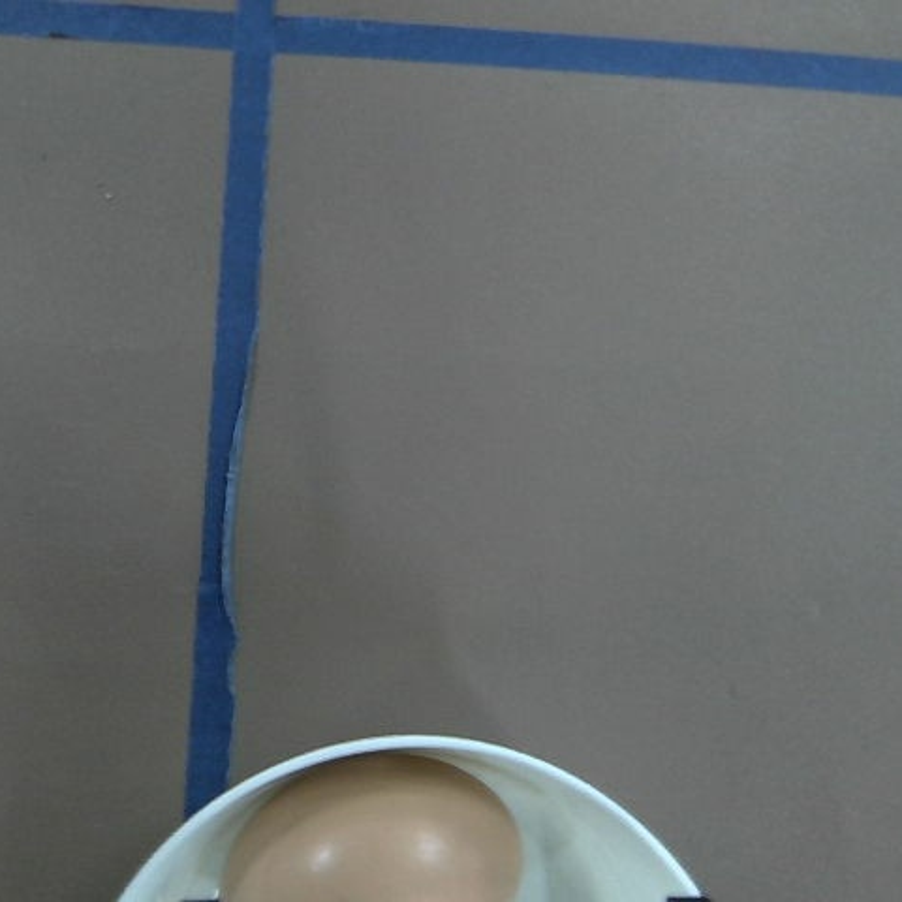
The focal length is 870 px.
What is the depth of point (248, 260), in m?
0.21
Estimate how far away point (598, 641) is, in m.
0.21
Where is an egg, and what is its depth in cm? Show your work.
Location: (369, 827)
Endpoints: (245, 827), (515, 827)
Apparent span = 515 - 245 = 270 px
Real span ~ 5.3 cm
Distance = focal length * real span / apparent span = 870 * 5.3 / 270 = 17.1 cm
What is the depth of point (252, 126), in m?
0.22
